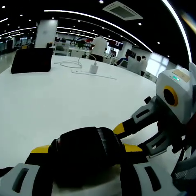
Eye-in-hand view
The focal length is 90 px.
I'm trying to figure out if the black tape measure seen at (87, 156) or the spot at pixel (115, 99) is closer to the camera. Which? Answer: That's the black tape measure seen at (87, 156).
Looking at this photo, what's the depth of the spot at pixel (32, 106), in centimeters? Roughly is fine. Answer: Roughly 17 centimeters from the viewpoint.
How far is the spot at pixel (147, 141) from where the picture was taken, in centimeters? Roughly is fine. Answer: Somewhere near 11 centimeters.
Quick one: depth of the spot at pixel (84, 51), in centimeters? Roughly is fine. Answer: Approximately 284 centimeters.
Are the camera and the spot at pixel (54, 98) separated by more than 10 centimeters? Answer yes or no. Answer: Yes
